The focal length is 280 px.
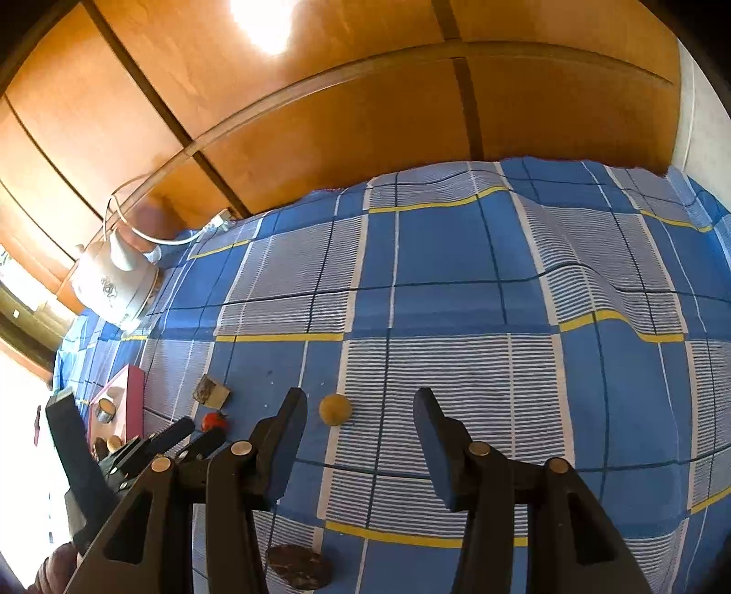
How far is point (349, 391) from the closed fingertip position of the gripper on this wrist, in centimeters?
8.8

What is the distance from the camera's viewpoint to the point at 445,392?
189mm

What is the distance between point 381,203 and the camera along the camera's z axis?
0.306m

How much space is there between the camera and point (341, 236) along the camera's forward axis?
30.4 cm

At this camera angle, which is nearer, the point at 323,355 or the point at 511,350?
the point at 511,350

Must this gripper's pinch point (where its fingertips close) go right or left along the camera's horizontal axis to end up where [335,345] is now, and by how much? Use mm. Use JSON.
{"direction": "left", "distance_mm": 22}

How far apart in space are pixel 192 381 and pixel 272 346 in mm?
120

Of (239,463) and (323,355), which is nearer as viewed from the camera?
(239,463)

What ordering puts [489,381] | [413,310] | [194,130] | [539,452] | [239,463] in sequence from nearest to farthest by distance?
1. [239,463]
2. [539,452]
3. [489,381]
4. [413,310]
5. [194,130]

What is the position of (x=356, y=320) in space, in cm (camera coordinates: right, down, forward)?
(-0.3, 0.1, 24.3)

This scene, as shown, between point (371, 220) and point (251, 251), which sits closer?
point (371, 220)

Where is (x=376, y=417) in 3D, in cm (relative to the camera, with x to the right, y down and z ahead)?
(1.2, 7.2, 19.7)

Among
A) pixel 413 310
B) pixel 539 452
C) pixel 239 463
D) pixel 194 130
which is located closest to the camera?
pixel 239 463

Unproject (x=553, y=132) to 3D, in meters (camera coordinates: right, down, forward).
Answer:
(0.252, -0.243, 0.238)

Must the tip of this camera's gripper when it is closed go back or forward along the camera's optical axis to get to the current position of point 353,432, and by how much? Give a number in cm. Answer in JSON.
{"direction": "forward", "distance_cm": 6.8}

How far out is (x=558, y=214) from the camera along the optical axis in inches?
8.70

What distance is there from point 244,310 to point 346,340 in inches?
5.43

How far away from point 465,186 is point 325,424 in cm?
28.0

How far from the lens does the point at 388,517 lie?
155 millimetres

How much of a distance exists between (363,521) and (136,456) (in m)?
0.202

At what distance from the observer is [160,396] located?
0.939ft

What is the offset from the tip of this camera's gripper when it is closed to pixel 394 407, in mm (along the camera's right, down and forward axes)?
(24, 28, 67)

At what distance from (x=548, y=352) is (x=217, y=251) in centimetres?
44.7

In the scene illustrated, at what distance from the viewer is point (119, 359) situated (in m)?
0.382

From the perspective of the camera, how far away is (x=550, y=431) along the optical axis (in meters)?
0.144

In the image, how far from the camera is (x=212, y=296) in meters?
0.340

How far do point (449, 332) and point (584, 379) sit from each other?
0.112 metres
